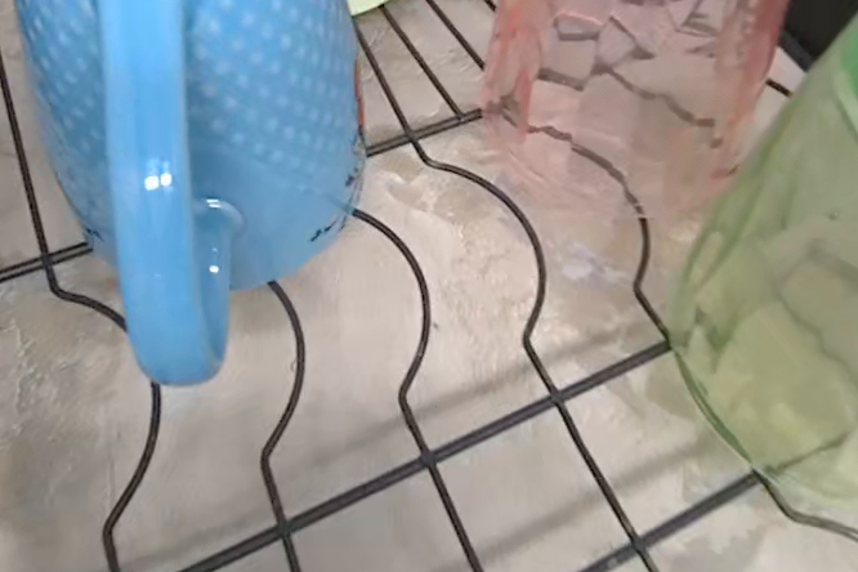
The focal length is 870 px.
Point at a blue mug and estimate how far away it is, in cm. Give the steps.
Pixel: (188, 38)
Edge pixels: (34, 82), (346, 9)
Apparent span = √((346 − 34)² + (82 − 9)²) = 320 px
True span ≈ 6.4 cm
Distance from the camera = focal length × true span ÷ apparent span = 870 × 6.4 ÷ 320 = 17.4 cm
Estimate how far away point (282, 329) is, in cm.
24.1
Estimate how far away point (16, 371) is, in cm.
23.3
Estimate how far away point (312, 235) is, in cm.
21.3
